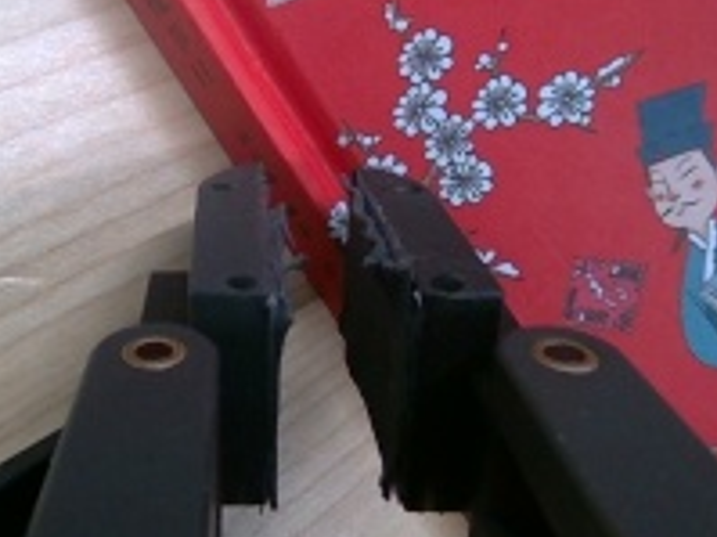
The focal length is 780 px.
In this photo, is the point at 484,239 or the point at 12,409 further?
the point at 484,239

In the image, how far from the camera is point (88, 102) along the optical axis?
0.101 metres

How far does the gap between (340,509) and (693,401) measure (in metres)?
0.056

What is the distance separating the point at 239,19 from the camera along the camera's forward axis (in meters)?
0.093

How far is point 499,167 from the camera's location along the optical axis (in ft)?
0.353

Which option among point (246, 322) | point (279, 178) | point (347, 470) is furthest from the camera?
point (347, 470)

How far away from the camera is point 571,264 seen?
0.114 meters

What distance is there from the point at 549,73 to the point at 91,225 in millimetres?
63

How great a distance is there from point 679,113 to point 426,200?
41 mm

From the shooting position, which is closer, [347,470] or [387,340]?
[387,340]

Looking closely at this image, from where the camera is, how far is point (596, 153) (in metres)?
0.110

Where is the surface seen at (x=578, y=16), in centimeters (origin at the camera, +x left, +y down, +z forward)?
(-2.8, -3.2, 10.4)

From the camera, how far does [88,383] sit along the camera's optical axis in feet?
0.206

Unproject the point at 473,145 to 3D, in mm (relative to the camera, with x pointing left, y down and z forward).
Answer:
(-15, -16, 106)

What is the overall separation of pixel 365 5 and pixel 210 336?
50mm

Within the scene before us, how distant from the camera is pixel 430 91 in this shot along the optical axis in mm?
103

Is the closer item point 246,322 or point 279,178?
point 246,322

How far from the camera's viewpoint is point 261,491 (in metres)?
0.079

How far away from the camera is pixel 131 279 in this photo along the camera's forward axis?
0.101 metres

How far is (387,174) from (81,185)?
0.040 metres

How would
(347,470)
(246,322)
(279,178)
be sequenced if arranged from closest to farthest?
(246,322)
(279,178)
(347,470)

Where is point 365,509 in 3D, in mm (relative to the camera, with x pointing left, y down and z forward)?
(-1, 35, 117)
